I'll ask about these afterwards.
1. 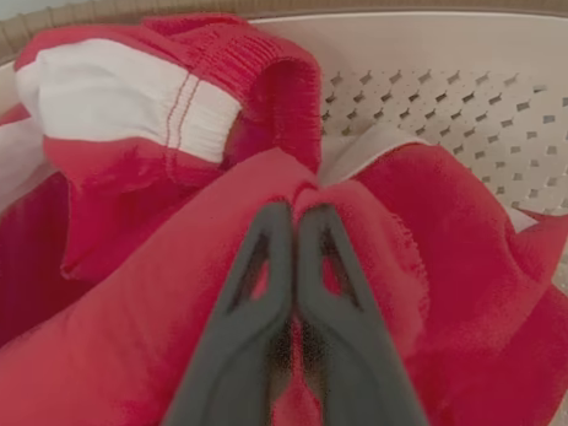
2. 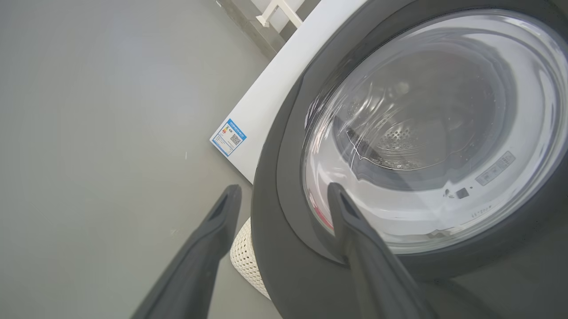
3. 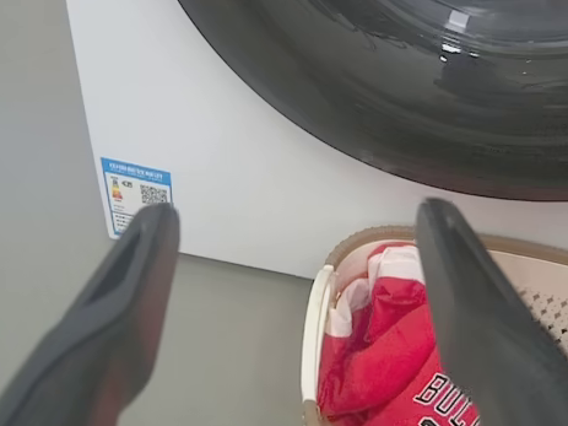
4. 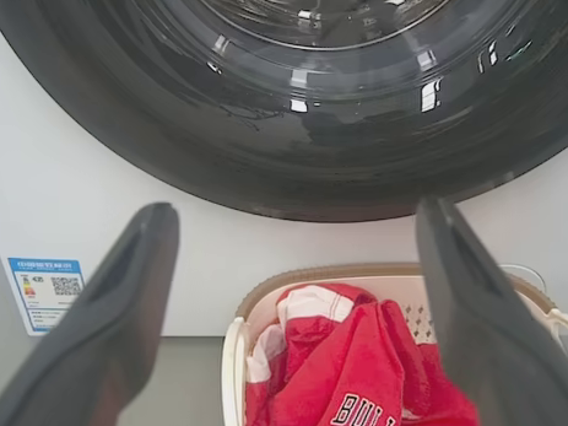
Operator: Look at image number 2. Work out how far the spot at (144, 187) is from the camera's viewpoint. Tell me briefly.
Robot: Maybe 0.527 metres.
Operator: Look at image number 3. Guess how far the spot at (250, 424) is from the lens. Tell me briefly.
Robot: Somewhere near 0.553 metres.
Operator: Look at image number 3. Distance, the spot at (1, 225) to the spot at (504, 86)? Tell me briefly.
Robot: ~0.544 metres
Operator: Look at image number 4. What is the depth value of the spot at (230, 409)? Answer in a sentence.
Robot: The spot at (230, 409) sits about 0.466 metres away.
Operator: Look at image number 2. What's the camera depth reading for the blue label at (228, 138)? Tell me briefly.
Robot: Roughly 0.603 metres.
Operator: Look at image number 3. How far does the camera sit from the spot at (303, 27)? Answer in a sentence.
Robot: Its depth is about 0.379 metres.
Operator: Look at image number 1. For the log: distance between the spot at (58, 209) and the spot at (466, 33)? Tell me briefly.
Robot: Straight line: 0.159 metres.
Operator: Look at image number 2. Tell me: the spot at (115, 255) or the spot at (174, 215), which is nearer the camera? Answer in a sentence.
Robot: I'd say the spot at (115, 255).
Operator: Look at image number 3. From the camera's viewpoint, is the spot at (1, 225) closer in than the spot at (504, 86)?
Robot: no
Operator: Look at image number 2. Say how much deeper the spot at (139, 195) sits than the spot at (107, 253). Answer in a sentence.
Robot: I'd say 0.099 metres.
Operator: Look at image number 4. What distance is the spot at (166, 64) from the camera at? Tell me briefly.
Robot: Approximately 0.427 metres.
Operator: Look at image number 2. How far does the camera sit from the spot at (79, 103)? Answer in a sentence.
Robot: I'd estimate 0.534 metres.
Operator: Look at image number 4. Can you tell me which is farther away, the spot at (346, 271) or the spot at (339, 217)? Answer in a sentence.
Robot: The spot at (346, 271) is the farther one.
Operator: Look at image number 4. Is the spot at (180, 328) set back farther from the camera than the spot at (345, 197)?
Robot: yes
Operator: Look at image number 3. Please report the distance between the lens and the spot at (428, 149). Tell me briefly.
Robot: Approximately 0.423 metres.
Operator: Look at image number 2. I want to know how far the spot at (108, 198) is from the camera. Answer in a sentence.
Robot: The depth is 0.466 metres.
